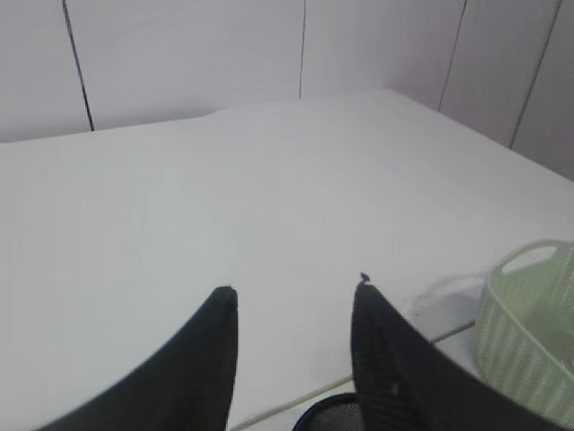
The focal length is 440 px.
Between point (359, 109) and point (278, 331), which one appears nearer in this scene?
point (278, 331)

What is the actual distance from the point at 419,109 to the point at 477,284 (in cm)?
49.0

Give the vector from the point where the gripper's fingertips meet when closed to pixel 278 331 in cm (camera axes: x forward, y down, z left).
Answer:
(28.6, 8.9, 1.0)

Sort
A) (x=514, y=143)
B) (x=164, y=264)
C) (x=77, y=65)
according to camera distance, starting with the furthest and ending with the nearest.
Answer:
(x=514, y=143), (x=77, y=65), (x=164, y=264)

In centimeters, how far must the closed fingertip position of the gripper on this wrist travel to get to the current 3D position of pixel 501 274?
30.3

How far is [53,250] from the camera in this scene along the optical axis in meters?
0.48

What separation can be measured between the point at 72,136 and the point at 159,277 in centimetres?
37.1

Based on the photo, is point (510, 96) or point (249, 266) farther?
point (510, 96)

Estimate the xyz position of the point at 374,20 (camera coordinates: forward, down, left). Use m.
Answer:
(0.880, -0.356, -0.173)

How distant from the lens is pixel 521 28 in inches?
41.29

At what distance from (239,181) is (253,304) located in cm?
23.0

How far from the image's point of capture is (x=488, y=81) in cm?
109.5

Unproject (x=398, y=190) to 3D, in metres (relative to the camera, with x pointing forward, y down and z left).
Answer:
(0.621, -0.013, -0.157)

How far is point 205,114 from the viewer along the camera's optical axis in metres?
0.83

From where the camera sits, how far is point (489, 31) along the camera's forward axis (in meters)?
1.01

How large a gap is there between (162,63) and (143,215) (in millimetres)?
327

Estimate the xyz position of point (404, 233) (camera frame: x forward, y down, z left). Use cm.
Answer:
(53.9, 4.0, -14.4)

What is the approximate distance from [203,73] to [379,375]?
764 millimetres

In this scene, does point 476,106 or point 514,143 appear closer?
point 476,106

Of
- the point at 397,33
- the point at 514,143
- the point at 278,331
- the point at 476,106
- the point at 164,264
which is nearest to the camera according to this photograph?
the point at 278,331

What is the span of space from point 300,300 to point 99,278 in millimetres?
205

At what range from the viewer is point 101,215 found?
1.765ft

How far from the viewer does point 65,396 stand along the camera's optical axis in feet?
1.14

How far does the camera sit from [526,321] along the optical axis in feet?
1.36

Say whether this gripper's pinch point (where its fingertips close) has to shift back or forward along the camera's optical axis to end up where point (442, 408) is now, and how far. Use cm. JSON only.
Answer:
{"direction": "back", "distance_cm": 5.4}

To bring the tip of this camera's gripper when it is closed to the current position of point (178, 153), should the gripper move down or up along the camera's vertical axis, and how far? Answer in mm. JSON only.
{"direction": "up", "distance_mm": 103}

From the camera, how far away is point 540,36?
1087 mm
